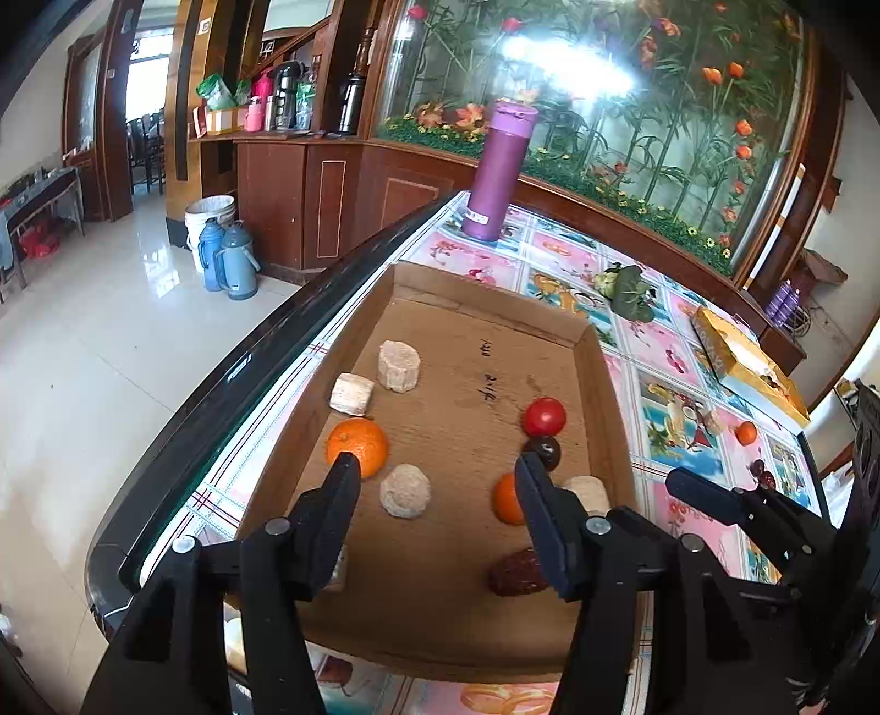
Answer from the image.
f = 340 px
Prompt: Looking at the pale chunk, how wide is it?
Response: About 0.029m.

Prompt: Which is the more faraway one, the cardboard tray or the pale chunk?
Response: The cardboard tray.

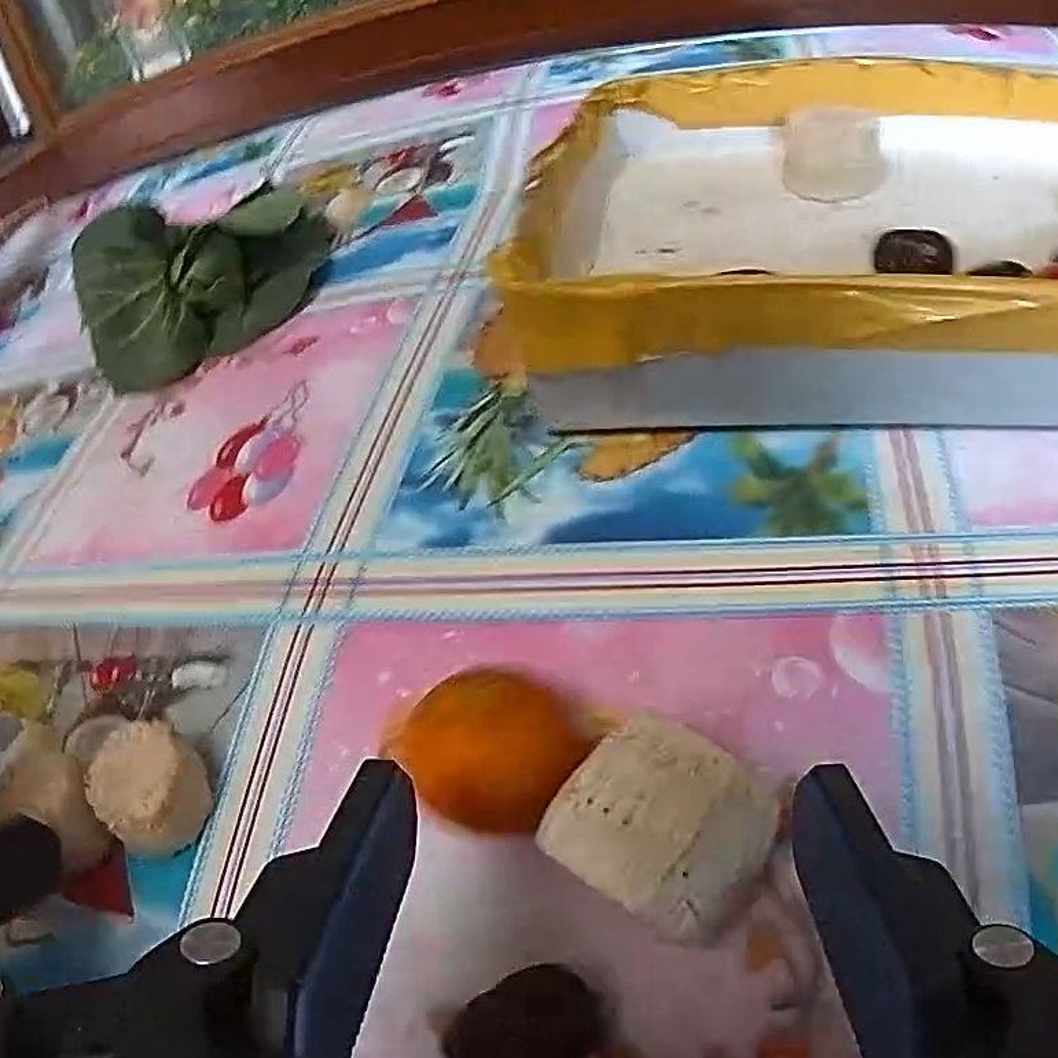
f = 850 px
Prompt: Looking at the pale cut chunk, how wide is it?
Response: About 0.035m.

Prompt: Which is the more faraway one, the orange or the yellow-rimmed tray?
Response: The yellow-rimmed tray.

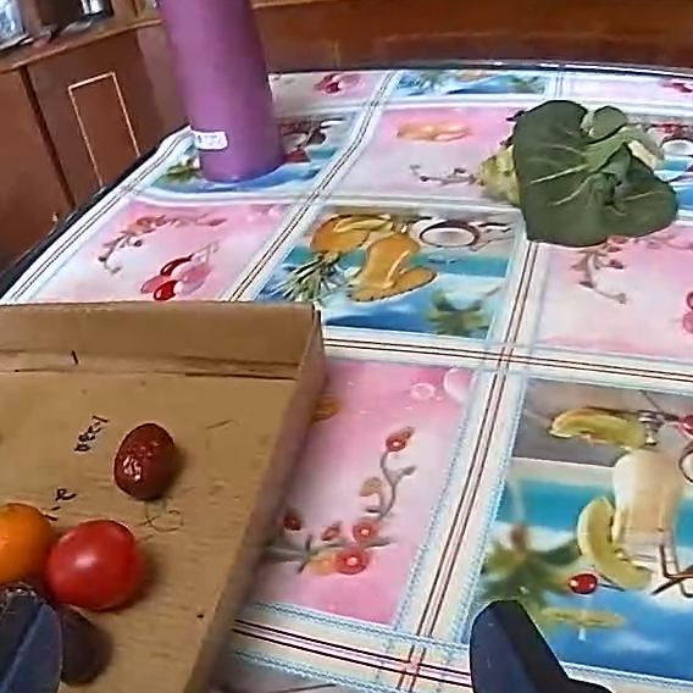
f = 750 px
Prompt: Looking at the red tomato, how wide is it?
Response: About 0.034m.

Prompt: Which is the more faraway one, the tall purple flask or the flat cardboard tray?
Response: The tall purple flask.

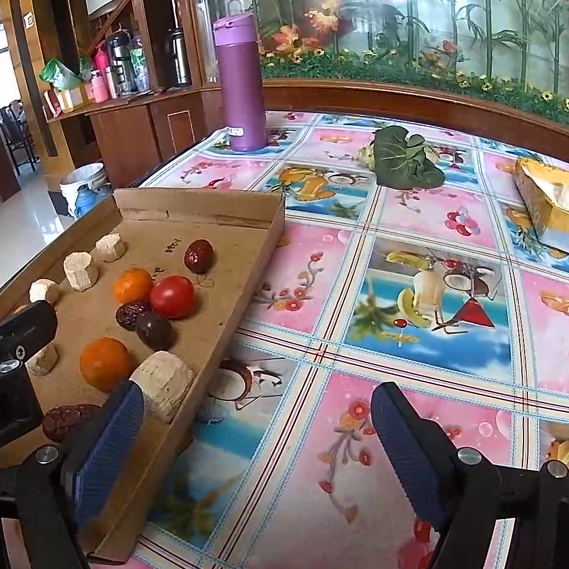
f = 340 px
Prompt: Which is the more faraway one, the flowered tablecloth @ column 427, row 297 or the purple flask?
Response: The purple flask.

